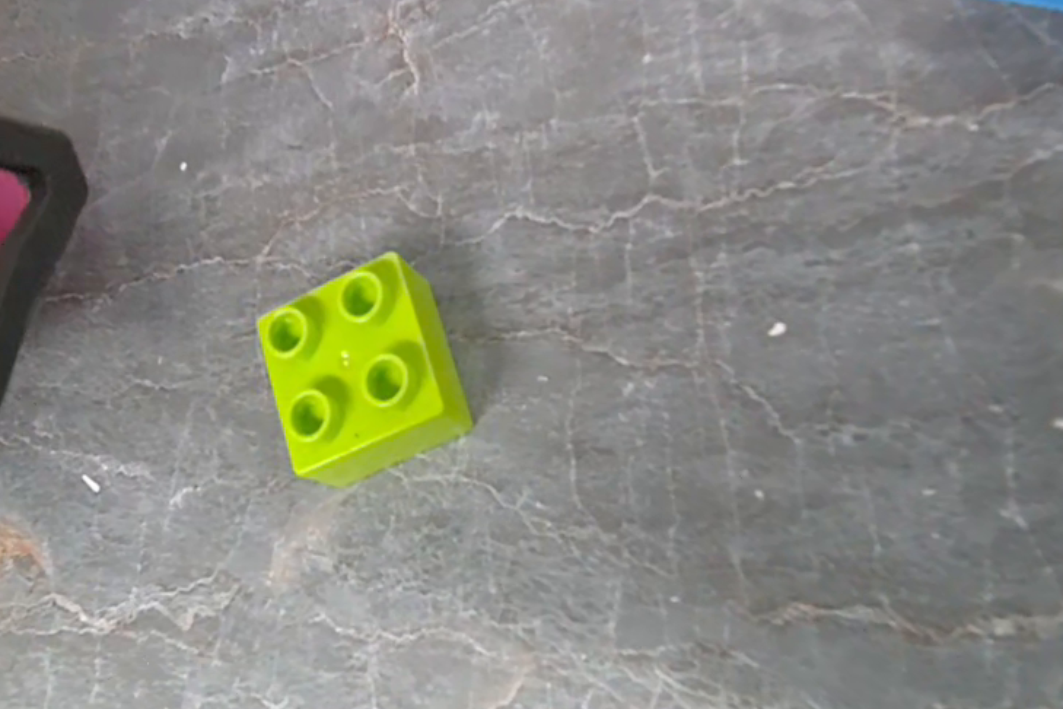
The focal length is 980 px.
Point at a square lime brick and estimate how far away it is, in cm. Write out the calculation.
Location: (359, 355)
Opposite edges: (322, 288), (398, 463)
Apparent size = √((398 - 322)² + (463 - 288)²) = 191 px
True size ≈ 3.5 cm
Depth = focal length × true size / apparent size = 980 × 3.5 / 191 = 18.0 cm
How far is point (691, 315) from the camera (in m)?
0.184
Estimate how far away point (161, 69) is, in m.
0.238
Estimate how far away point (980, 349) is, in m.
0.166
